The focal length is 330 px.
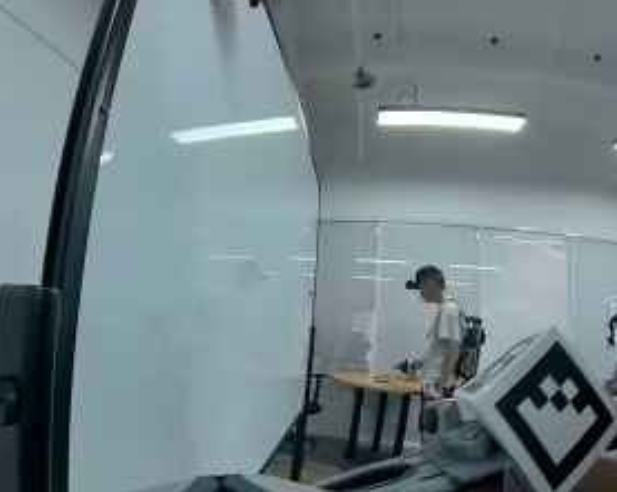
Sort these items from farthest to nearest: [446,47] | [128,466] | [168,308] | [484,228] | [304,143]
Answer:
[484,228] → [446,47] → [304,143] → [168,308] → [128,466]

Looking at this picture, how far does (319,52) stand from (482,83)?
5.413 feet

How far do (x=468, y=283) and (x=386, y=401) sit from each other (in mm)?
1537

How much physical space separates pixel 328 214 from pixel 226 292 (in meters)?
3.479

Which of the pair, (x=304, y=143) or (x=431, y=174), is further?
(x=431, y=174)

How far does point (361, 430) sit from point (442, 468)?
11.292 ft

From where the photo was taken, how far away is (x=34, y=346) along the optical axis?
11.7cm

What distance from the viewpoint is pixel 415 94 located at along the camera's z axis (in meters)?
3.509

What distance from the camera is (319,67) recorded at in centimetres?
340.0

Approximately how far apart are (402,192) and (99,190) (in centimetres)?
389.3

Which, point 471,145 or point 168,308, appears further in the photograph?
point 471,145

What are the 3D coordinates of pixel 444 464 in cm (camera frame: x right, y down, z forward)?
(8.0, 11.1, 16.0)

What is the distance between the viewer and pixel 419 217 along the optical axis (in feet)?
12.477

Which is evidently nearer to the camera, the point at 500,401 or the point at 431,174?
the point at 500,401

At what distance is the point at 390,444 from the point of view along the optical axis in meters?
3.062

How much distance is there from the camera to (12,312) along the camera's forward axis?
11.7 cm

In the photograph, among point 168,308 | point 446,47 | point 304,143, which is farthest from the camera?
point 446,47

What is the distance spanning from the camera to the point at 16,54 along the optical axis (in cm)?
89.5

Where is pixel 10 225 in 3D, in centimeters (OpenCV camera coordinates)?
(-101.2, -11.9, 88.5)

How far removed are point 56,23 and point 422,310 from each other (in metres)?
3.717

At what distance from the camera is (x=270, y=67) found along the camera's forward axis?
61.8 cm

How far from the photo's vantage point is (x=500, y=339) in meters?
3.511

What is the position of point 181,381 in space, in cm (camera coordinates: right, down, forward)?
(-11.4, 12.6, 27.8)
